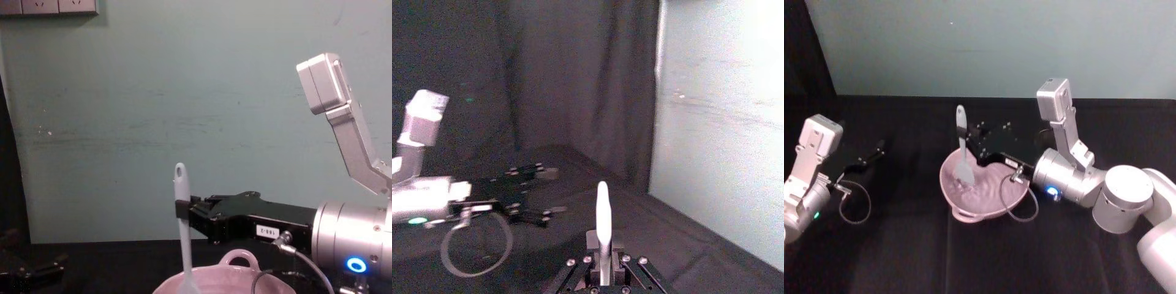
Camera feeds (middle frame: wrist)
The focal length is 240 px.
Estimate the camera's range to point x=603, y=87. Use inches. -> 32.5 in
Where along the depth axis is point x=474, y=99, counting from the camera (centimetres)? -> 69.8 cm
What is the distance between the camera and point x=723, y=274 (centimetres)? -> 35.0 cm
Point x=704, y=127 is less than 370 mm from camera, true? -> No
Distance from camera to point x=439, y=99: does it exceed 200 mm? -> Yes
